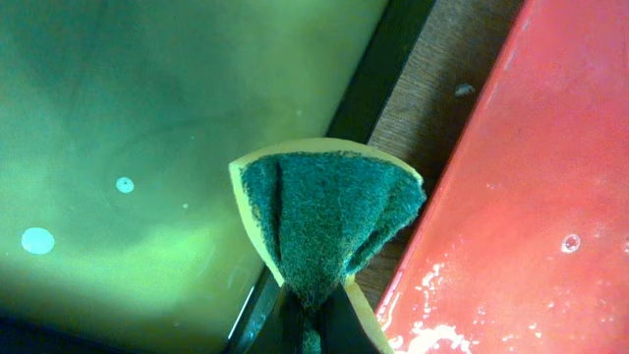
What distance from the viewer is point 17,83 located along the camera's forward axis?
128 millimetres

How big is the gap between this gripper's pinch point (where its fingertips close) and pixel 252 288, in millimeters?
74

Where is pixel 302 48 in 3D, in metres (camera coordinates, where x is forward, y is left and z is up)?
(0.144, 0.006, 0.058)

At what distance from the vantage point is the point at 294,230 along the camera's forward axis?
3.11 inches

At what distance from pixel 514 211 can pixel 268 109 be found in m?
0.144

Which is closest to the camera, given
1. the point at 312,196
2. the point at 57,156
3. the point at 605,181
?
the point at 312,196

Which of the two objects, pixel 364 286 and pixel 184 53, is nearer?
pixel 184 53

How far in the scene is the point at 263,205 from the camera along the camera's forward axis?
8.1 cm

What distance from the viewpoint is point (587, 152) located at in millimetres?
177

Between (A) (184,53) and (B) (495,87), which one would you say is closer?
(A) (184,53)

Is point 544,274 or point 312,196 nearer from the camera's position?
point 312,196

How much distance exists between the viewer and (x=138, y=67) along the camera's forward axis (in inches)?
5.30

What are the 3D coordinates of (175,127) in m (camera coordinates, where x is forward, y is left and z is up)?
(0.141, 0.062, 0.022)

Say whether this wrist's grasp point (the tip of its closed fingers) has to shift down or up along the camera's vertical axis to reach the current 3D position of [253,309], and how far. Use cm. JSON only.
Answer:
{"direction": "down", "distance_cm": 3.1}

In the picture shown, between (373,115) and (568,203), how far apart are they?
14.4 cm

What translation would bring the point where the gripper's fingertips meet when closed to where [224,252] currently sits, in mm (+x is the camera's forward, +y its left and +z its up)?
(58, 43, -2)

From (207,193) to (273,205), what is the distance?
7.8cm

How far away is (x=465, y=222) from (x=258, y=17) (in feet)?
0.479

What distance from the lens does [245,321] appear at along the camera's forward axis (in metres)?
0.158

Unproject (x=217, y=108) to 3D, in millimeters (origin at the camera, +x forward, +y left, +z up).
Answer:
(142, 44, 31)

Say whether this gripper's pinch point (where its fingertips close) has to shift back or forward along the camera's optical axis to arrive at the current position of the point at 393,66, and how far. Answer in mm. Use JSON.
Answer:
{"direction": "forward", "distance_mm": 22}

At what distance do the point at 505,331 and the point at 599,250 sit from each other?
7.4 centimetres

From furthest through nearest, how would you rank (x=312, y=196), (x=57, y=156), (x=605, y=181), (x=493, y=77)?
(x=605, y=181) > (x=493, y=77) > (x=57, y=156) > (x=312, y=196)

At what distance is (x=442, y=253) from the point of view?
0.173 meters

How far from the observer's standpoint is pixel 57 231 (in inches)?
5.51

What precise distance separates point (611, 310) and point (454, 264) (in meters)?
0.117

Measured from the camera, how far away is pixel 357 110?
136 mm
